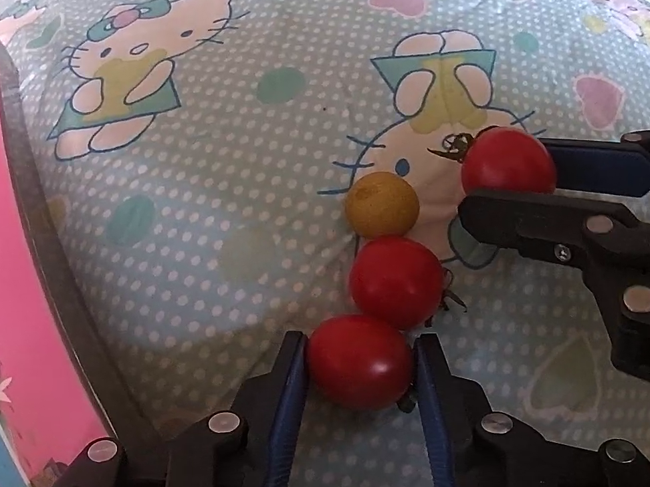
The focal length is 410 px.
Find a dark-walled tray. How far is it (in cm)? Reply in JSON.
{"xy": [35, 198], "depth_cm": 11.5}
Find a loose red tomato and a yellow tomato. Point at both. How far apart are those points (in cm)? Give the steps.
Loose red tomato: pixel (398, 282), depth: about 11.8 cm
Yellow tomato: pixel (382, 204), depth: about 12.9 cm
Difference across the image: about 2.4 cm
Depth difference = 12.9 - 11.8 = 1.1 cm
Straight-line distance = sqrt(difference across the image^2 + depth difference^2) = sqrt(2.4^2 + 1.1^2) = 2.6 cm
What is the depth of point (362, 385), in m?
0.101
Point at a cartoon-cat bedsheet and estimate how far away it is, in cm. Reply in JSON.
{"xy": [267, 2], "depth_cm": 18.4}
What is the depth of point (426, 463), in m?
0.112
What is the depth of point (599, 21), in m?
0.207
